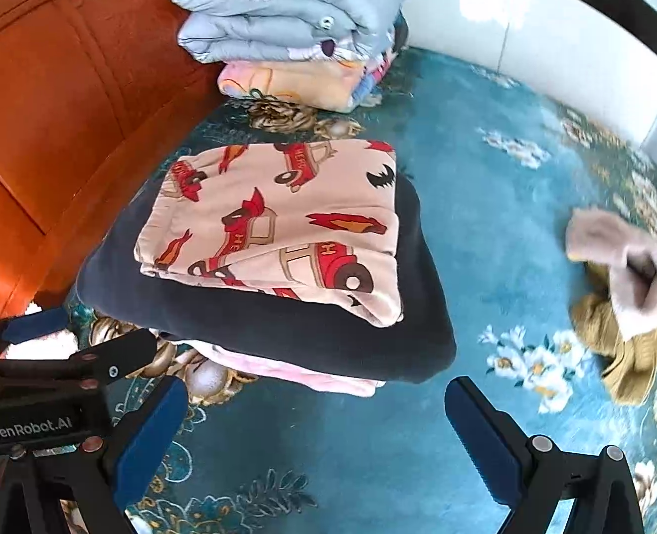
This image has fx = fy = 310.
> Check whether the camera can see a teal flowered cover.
Yes.
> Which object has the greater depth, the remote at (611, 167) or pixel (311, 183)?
I'd need a view that shows the remote, and this one doesn't.
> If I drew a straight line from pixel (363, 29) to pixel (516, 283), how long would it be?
Somewhere around 54.1cm.
